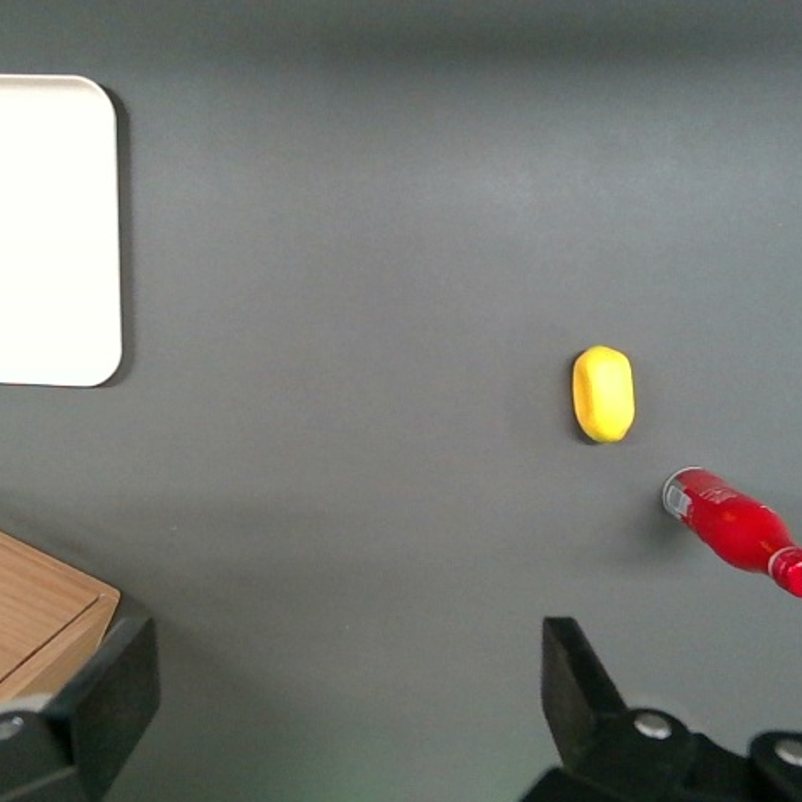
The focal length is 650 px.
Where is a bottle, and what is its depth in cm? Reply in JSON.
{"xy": [735, 523], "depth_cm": 46.3}
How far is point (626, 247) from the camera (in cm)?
55.6
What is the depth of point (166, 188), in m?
0.560
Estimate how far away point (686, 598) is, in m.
0.601
